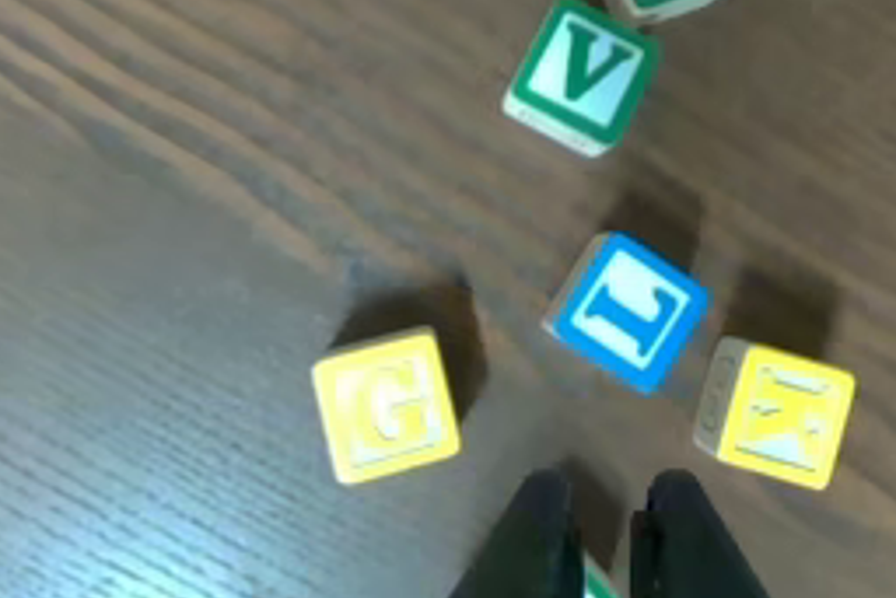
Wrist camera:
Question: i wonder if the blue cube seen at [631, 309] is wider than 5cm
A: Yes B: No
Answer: B

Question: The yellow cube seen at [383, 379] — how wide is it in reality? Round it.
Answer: 3cm

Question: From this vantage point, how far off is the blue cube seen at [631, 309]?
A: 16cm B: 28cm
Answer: B

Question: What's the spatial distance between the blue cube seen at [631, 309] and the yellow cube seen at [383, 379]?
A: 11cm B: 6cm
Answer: B

